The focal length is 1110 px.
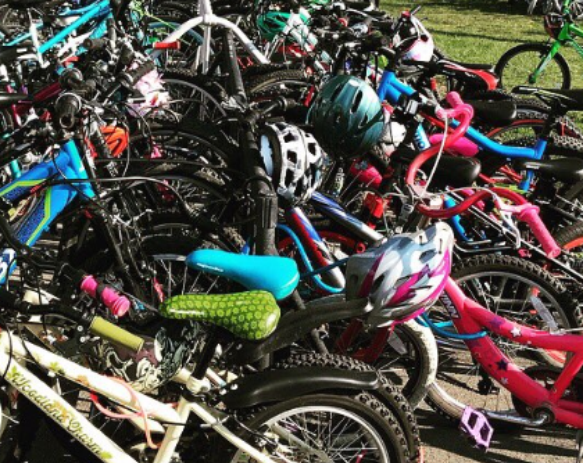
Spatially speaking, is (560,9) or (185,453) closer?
(185,453)

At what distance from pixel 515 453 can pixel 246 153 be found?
154 centimetres

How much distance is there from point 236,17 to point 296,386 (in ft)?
16.3

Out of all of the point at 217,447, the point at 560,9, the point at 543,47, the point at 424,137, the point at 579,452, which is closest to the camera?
the point at 217,447

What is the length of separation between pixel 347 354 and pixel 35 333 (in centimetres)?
146

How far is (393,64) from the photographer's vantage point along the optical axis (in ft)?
18.5

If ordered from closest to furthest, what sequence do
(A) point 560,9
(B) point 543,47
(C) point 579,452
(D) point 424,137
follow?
(C) point 579,452, (D) point 424,137, (B) point 543,47, (A) point 560,9

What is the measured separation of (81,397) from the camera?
10.2ft

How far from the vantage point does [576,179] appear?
4.64 meters

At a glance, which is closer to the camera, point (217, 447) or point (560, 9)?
point (217, 447)

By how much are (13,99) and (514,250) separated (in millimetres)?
2020

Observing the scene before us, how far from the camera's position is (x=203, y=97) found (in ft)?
19.7

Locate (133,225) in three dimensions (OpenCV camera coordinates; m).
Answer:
(-0.56, -0.02, 3.92)

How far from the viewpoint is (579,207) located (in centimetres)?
529

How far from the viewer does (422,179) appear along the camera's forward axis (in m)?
4.76

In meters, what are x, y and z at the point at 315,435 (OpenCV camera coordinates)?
(0.07, 0.61, 3.29)

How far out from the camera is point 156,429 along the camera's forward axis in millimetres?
3108

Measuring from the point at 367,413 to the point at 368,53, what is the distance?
2.81m

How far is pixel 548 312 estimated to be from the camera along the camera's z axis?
4.29 meters

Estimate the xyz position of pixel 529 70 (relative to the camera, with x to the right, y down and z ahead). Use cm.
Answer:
(222, -151, 1059)

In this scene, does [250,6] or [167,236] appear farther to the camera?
[250,6]

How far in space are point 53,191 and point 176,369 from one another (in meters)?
1.12

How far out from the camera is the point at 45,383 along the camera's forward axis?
9.77 ft
